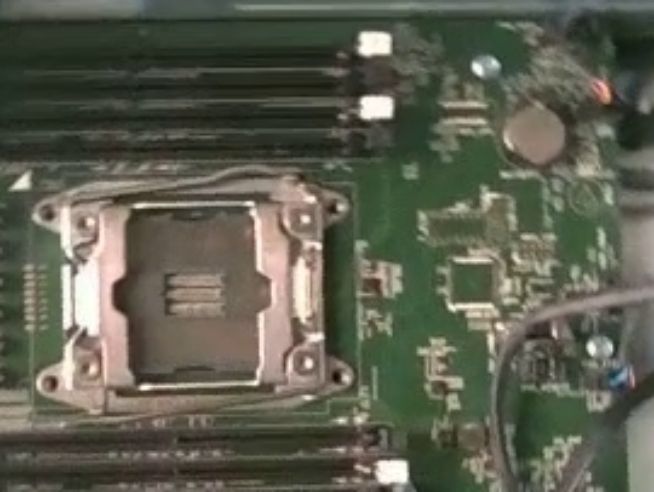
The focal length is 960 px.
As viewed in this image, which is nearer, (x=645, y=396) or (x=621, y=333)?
(x=645, y=396)

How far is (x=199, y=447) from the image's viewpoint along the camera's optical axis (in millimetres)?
306

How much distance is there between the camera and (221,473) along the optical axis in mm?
304

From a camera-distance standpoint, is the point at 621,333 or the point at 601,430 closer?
the point at 601,430

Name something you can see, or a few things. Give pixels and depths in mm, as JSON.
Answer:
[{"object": "CPU socket", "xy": [190, 289], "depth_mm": 311}, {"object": "motherboard", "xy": [451, 236], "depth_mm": 324}]

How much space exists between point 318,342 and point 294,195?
0.162 feet

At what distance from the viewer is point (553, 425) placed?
321 millimetres

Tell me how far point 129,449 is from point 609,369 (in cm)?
16.0

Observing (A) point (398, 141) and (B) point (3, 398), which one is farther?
(A) point (398, 141)

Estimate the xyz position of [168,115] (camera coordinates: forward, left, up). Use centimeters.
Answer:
(31.5, 5.3, 4.3)

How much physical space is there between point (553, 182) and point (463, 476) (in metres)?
0.103

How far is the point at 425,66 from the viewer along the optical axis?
33.0cm

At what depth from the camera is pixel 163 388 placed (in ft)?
1.008

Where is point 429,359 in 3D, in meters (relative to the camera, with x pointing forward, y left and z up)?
(0.319, -0.034, -0.038)

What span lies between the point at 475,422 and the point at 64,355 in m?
0.138

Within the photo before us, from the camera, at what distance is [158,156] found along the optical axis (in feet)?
1.031

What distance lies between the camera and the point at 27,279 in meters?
0.308

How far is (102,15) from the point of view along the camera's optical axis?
31.8 centimetres
